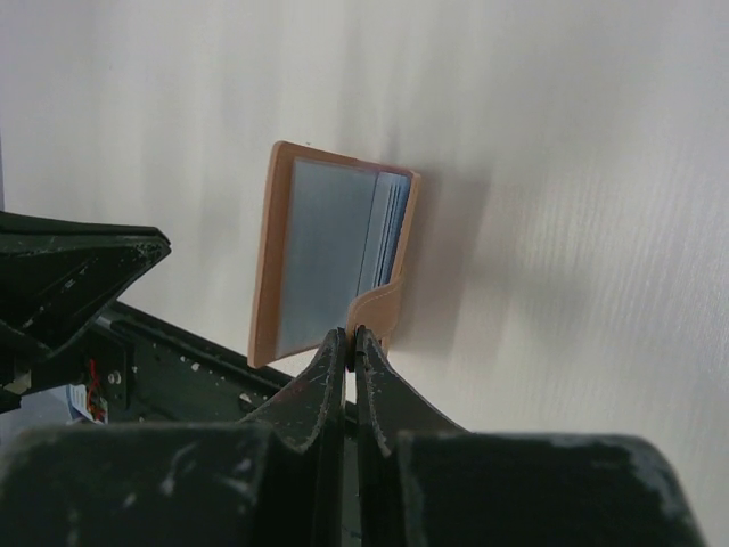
<question>Quick one: pixel [308, 391] or pixel [7, 269], which is farther out from the camera? Tell me briefly.</question>
<answer>Looks like pixel [7, 269].</answer>
<question>Give the depth of pixel [27, 317] relative to the camera. Tell me briefly.</question>
<answer>8.6 inches from the camera.</answer>
<question>Range to pixel [369, 24]? Answer in a sentence.</question>
<answer>The depth is 9.6 inches.</answer>
<question>how far is it pixel [629, 515] to pixel [369, 24]
Tell me briefly.</question>
<answer>Estimated: 10.4 inches.</answer>
<question>I'd like the distance from the camera to pixel [489, 112]. Tell me briefly.</question>
<answer>Somewhere near 8.3 inches.</answer>
<question>Give an estimate of the distance between pixel [27, 317] and pixel [489, 112]. Tell me briefly.</question>
<answer>Estimated: 9.7 inches.</answer>
